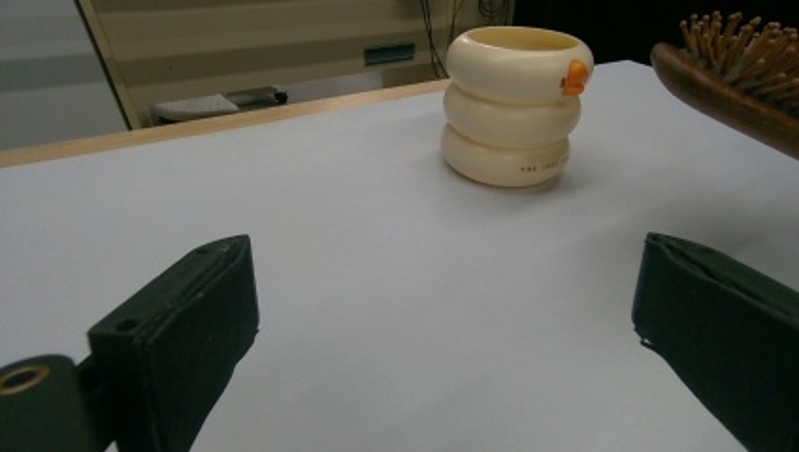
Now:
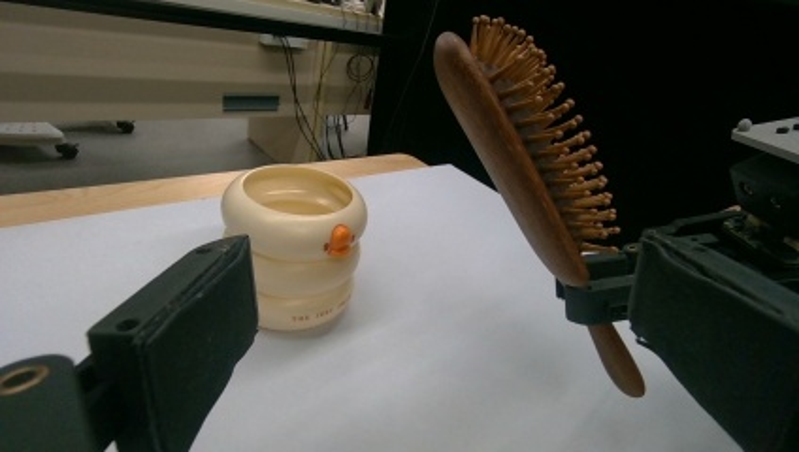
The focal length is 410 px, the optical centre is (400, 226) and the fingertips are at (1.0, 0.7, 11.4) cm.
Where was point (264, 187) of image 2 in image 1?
[488, 38]
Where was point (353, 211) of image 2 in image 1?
[583, 51]
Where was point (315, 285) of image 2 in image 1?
[545, 132]
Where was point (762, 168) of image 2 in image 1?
out of view
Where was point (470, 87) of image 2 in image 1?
out of view
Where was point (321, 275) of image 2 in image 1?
[551, 122]
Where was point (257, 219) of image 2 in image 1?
[488, 60]
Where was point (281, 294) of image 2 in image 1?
[507, 144]
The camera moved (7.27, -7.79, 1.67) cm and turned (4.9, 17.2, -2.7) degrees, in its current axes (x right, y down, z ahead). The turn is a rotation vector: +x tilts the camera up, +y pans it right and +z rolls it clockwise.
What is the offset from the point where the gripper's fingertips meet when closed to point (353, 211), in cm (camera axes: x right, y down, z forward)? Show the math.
Match in image 1: (583, 51)
Lens distortion: small
Without the rotation = (583, 51) rotated by (-4.9, -17.2, 2.7) degrees = (452, 109)
Shift in y = 109 - 211 = -102 px
Pixels from centre = 109 - 226 = -117 px
Depth = (focal length · move down - pixels from centre · move ahead) / shift = (410 · (-7.79) - (-117) · 1.67) / (-102) = (-3193.9 - (-195.39)) / (-102) = -2998.51 / (-102) = 29.4 cm
Right of the camera = (x - centre x) · depth / focal length = (353 - 400) · 29.4 / 410 = -3.4 cm
Down from the camera = (y - centre y) · depth / focal length = (211 - 226) · 29.4 / 410 = -1.1 cm
Offset = (right, down, depth) - fingertips = (-3.4, -1.1, 29.4) - (1.0, 0.7, 11.4) = (-4.4, -1.8, 18.0) cm
If I closed now, would that point be between the fingertips? no
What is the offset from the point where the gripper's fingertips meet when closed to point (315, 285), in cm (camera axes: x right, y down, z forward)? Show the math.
Match in image 1: (545, 132)
Lens distortion: small
Without the rotation = (545, 132) rotated by (-4.9, -17.2, 2.7) degrees = (418, 176)
Shift in y = 176 - 285 = -109 px
Pixels from centre = 176 - 226 = -50 px
Depth = (focal length · move down - pixels from centre · move ahead) / shift = (410 · (-7.79) - (-50) · 1.67) / (-109) = (-3193.9 - (-83.5)) / (-109) = -3110.4 / (-109) = 28.5 cm
Right of the camera = (x - centre x) · depth / focal length = (315 - 400) · 28.5 / 410 = -5.9 cm
Down from the camera = (y - centre y) · depth / focal length = (285 - 226) · 28.5 / 410 = 4.1 cm
Offset = (right, down, depth) - fingertips = (-5.9, 4.1, 28.5) - (1.0, 0.7, 11.4) = (-6.9, 3.4, 17.1) cm
If I closed now, would that point be between the fingertips? no
